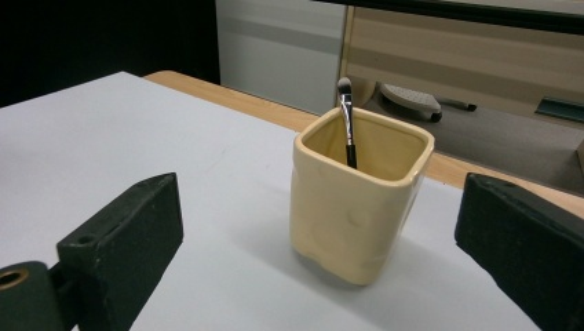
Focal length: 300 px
**The cup at <351, 203>, length end to end? Measure in cm.**
Approx. 12.4 cm.

**is the cup at <351, 203> thinner than 3.2 cm across
Yes or no?**
No.

**Depth reading at the cup at <351, 203>? Measure in cm.**
Approx. 18.5 cm.

